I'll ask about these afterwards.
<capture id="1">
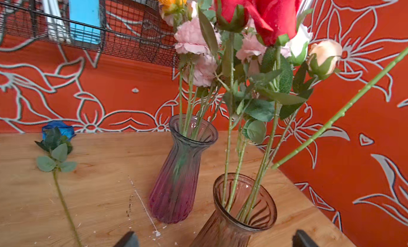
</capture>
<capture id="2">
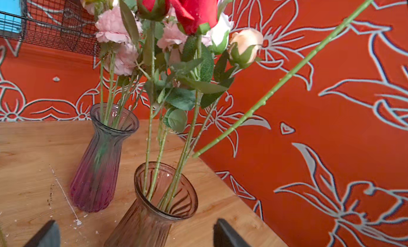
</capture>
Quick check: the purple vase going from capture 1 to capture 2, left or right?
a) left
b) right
a
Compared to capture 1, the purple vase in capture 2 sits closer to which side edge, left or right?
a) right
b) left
b
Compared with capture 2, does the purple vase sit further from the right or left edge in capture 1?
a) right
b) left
b
